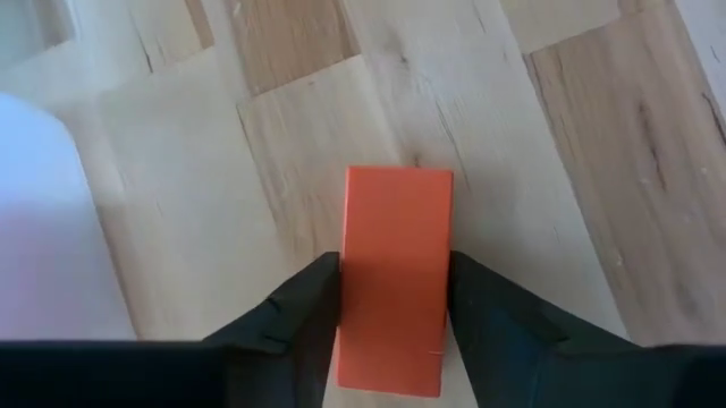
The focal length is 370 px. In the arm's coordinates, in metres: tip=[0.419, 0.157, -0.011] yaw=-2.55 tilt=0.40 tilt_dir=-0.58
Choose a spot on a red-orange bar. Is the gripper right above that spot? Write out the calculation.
Red-orange bar: pixel (395, 278)
Spot straight below the gripper: (399, 271)
Error right in the picture ≈ 0.000 m
Error up in the picture ≈ 0.000 m
Picture right, in the arm's axes = (cos(yaw), sin(yaw)) = (cos(-2.55), sin(-2.55)) = (-0.830, -0.558)
Picture up, in the arm's axes = (-sin(yaw), cos(yaw)) = (0.558, -0.830)
Move = error right × picture right + error up × picture up = 0.000 × (-0.830, -0.558) + 0.000 × (0.558, -0.830) = (0.000, 0.000) m
Target = tip + move = (0.419, 0.157) + (0.000, 0.000) = (0.419, 0.157) m
Distance to move = √(0.000² + 0.000²) = 0.000 m
Lined up (within 0.02 m)? 0.000 < 0.02, so yes
